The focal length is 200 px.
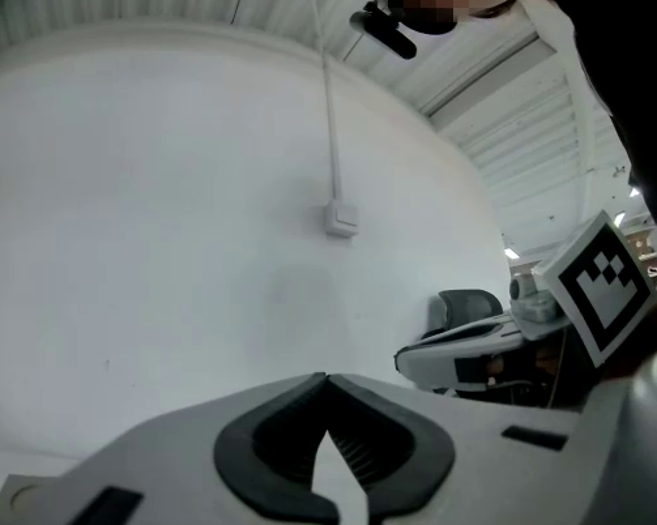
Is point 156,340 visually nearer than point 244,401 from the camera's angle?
No

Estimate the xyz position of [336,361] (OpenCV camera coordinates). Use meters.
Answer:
(0.018, 0.220, 0.406)

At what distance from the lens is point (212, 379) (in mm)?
285

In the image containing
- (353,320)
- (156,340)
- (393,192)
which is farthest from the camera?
(393,192)

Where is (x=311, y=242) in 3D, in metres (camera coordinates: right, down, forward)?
(-0.039, -0.047, 0.454)

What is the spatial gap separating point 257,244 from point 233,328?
17.3 cm

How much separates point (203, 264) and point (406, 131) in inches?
40.78

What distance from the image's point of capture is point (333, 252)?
1.553 feet

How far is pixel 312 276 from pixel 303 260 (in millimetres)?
40

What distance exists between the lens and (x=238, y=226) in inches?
15.11

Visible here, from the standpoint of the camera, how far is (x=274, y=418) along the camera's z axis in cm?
6.1

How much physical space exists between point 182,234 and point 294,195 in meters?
0.26

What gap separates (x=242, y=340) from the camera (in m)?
0.33

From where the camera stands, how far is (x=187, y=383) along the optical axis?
10.36 inches

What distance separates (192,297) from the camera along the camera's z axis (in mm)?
309

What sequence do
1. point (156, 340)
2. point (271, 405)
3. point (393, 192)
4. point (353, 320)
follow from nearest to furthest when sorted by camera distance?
point (271, 405)
point (156, 340)
point (353, 320)
point (393, 192)

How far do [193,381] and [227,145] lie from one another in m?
0.52

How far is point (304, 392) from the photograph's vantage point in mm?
80

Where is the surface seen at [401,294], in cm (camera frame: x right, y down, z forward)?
(21.3, 9.1, 54.9)

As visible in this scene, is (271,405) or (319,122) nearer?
(271,405)

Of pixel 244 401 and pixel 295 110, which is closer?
pixel 244 401

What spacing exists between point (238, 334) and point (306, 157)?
0.48 meters

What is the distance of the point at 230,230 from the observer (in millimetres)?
374
